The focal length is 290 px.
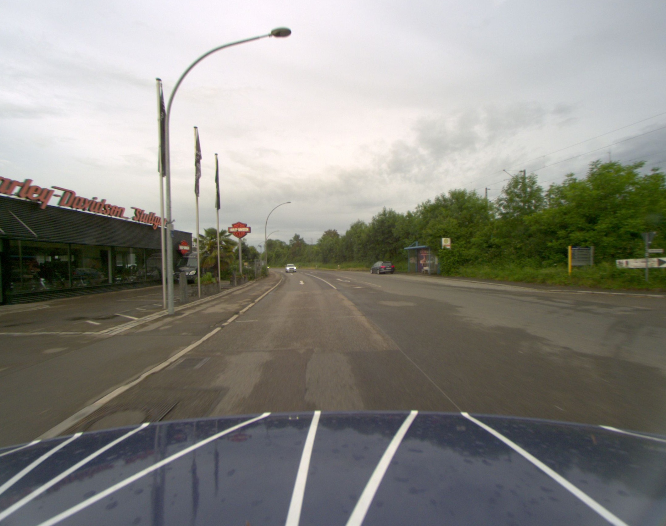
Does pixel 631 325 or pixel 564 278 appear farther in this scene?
pixel 564 278

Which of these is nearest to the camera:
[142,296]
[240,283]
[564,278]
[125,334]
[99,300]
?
[125,334]

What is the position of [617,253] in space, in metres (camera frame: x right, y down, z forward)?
(14.96, -0.48, 16.00)

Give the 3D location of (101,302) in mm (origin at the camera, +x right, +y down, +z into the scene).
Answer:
(-10471, 1786, 12296)

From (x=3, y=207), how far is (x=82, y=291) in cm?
613

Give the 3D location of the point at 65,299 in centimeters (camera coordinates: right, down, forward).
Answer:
(-1287, 175, 1299)

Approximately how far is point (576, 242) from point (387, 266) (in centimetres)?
1736

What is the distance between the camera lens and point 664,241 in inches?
651

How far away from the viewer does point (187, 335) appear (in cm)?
671

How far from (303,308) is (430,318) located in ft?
15.1

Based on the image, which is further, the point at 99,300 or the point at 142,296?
the point at 142,296

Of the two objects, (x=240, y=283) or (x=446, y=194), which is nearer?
(x=240, y=283)

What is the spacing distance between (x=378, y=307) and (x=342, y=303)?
69.3 inches

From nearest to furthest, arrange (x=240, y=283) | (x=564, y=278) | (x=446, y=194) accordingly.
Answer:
(x=564, y=278) < (x=240, y=283) < (x=446, y=194)

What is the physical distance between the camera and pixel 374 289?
16.2 m

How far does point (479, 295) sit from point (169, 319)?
11.9 m

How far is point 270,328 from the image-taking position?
7603 mm

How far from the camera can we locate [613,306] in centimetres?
956

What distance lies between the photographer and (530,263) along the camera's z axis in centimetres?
1932

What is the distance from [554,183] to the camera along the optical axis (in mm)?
18523

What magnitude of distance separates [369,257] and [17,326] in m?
45.8

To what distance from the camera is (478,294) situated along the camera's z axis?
42.2 ft

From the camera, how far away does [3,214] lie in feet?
34.8
